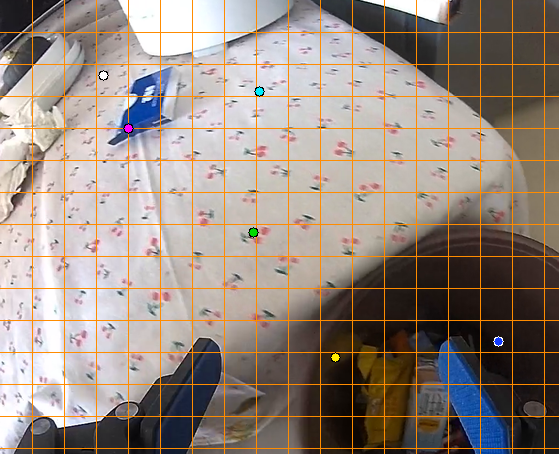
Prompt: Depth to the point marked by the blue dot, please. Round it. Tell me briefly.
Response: Estimated at 12in.

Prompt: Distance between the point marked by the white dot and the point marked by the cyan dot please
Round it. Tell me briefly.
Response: About 11in, straight-line.

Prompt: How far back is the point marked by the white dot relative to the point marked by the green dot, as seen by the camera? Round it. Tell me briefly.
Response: Close to 7in.

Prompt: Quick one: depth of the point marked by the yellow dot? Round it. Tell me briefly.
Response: I'd estimate 9in.

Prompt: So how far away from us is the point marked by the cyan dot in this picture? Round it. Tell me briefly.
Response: Around 12in.

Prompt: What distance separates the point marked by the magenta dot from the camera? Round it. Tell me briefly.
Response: Looks like 11in.

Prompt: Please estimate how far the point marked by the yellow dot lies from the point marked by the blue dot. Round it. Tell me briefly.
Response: It's about 8in.

